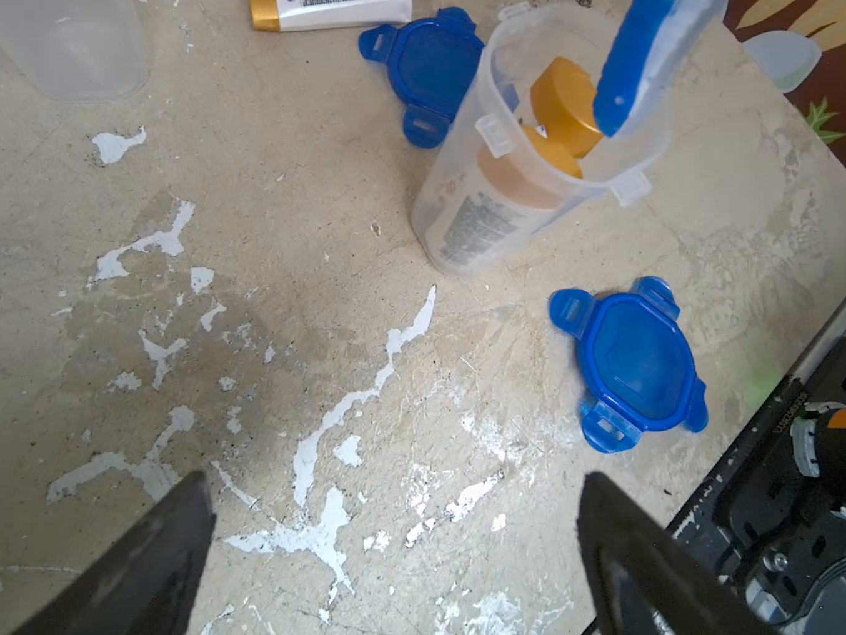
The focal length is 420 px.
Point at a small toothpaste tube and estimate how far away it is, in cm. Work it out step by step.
Position in the image: (293, 0)
Edge pixels: (249, 2), (412, 2)
Size in pixels = 412 - 249 = 163 px
Real size: about 11.6 cm
Depth = focal length * real size / size in pixels = 420 * 11.6 / 163 = 29.9 cm
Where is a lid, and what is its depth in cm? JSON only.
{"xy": [634, 352], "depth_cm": 28.6}
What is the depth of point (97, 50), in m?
0.236
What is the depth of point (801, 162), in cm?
39.1
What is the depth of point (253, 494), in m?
0.224
